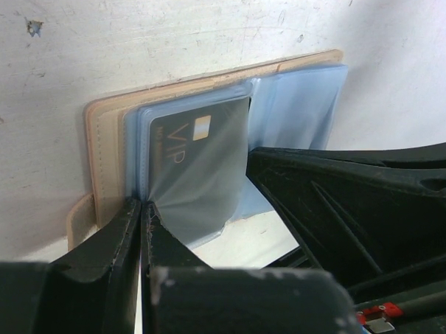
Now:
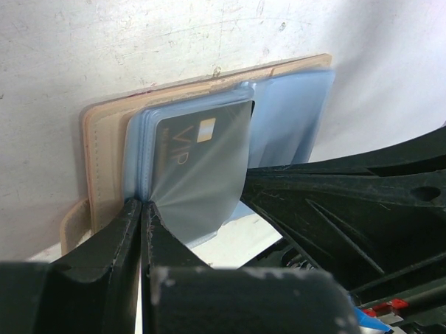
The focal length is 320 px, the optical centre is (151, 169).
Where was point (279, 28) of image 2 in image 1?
[297, 39]
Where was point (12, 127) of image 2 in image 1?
[49, 105]
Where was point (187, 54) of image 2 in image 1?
[212, 55]
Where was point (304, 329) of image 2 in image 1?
on the gripper
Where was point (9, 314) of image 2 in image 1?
on the gripper
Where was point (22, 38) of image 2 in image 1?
[68, 22]
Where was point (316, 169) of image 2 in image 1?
moved
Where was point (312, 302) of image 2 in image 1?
on the gripper
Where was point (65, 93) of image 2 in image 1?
[100, 78]
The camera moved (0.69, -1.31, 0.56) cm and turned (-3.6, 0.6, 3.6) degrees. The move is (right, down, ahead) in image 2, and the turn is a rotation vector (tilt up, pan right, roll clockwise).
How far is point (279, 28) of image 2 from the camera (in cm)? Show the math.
In image 1: (297, 39)
Lens distortion: small
With the camera's turn undone = (297, 39) rotated by (3.6, -0.6, -3.6) degrees = (288, 6)
Shift in y = 6 - 28 = -22 px
Pixels from centre = 6 - 169 = -163 px
Depth = (focal length * move down - pixels from centre * move ahead) / shift = (320 * (-1.31) - (-163) * 0.56) / (-22) = (-419.2 - (-91.28)) / (-22) = -327.92 / (-22) = 14.9 cm
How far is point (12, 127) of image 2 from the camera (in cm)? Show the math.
In image 1: (49, 105)
Lens distortion: small
With the camera's turn undone = (49, 105) rotated by (3.6, -0.6, -3.6) degrees = (39, 90)
Shift in y = 90 - 127 = -37 px
Pixels from centre = 90 - 169 = -79 px
Depth = (focal length * move down - pixels from centre * move ahead) / shift = (320 * (-1.31) - (-79) * 0.56) / (-37) = (-419.2 - (-44.24)) / (-37) = -374.96 / (-37) = 10.1 cm
